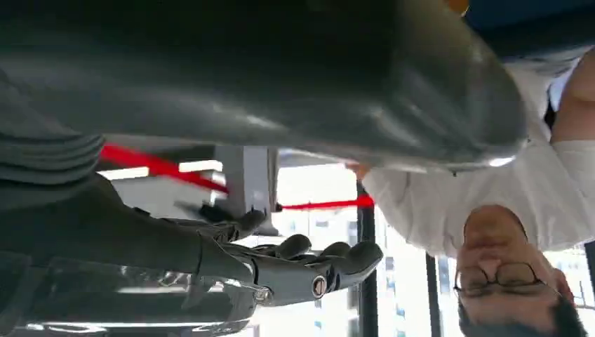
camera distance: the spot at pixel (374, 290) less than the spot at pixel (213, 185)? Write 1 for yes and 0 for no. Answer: 0
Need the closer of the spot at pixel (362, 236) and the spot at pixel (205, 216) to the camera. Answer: The spot at pixel (205, 216).
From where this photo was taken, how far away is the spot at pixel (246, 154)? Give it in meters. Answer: 1.26 m.
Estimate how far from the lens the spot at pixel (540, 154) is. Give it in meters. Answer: 0.67 m.
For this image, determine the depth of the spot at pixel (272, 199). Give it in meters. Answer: 1.56 m.
